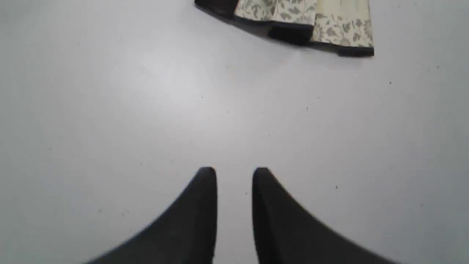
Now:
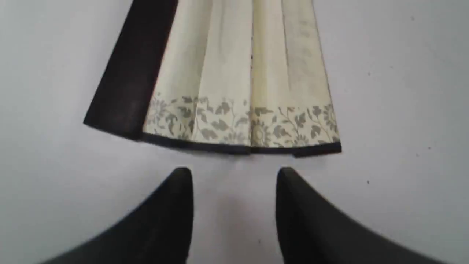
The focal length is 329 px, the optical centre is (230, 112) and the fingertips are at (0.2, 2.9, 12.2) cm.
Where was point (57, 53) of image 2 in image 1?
out of view
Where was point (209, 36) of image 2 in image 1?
out of view
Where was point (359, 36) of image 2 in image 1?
out of view
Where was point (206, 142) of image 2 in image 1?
[283, 21]
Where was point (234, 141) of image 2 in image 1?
[304, 21]
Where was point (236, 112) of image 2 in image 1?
[307, 2]
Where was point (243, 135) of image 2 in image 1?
[311, 18]
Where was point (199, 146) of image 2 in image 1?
[275, 28]
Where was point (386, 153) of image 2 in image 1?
[406, 63]
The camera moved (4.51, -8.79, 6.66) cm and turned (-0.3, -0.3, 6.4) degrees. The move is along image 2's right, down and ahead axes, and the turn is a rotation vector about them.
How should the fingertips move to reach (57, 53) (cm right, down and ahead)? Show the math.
In image 1: out of view, so can't triangulate
Depth ≈ 18.8 cm
Right of the camera = (x − centre x) × depth ÷ focal length = (57 − 230) × 18.8 ÷ 329 = -9.9 cm
Down from the camera = (y − centre y) × depth ÷ focal length = (53 − 112) × 18.8 ÷ 329 = -3.4 cm
Offset = (right, down, depth) − fingertips = (-9.9, -3.4, 18.8) − (0.2, 2.9, 12.2) = (-10.1, -6.3, 6.6) cm
Between the fingers? no
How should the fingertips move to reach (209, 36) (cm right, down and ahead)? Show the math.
In image 1: out of view, so can't triangulate
Depth ≈ 20.6 cm
Right of the camera = (x − centre x) × depth ÷ focal length = (209 − 230) × 20.6 ÷ 329 = -1.3 cm
Down from the camera = (y − centre y) × depth ÷ focal length = (36 − 112) × 20.6 ÷ 329 = -4.8 cm
Offset = (right, down, depth) − fingertips = (-1.3, -4.8, 20.6) − (0.2, 2.9, 12.2) = (-1.5, -7.7, 8.4) cm
Between the fingers? no
